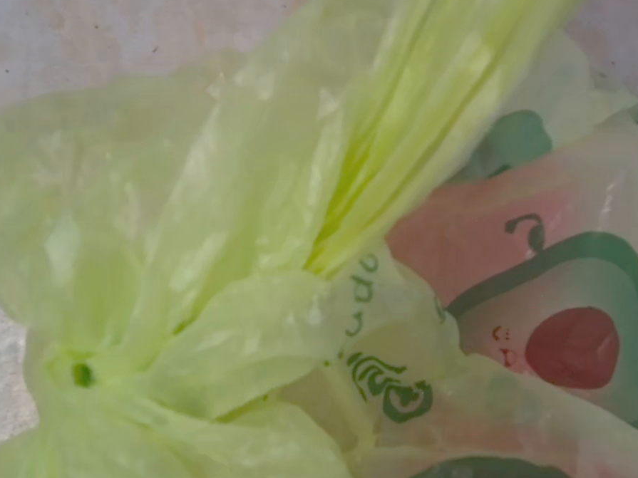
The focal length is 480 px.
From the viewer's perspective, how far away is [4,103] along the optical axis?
20.2 centimetres

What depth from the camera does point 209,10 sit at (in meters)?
0.23

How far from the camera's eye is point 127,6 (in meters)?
0.23

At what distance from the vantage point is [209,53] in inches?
8.86

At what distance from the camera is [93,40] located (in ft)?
0.71

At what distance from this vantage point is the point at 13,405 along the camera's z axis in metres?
0.17
